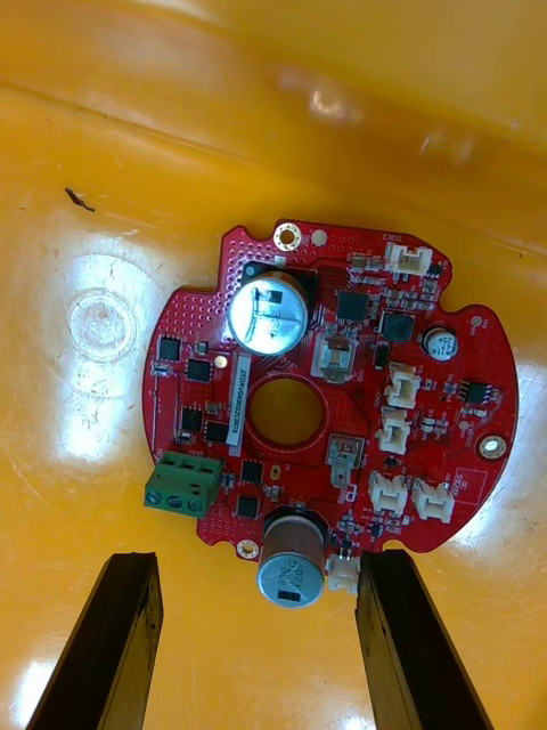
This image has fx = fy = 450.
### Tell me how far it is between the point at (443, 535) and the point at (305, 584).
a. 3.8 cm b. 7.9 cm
a

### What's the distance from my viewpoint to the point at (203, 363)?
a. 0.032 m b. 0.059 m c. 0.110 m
c

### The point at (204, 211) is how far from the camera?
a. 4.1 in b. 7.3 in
a

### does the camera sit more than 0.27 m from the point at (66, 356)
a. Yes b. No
b

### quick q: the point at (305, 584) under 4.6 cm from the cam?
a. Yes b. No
b

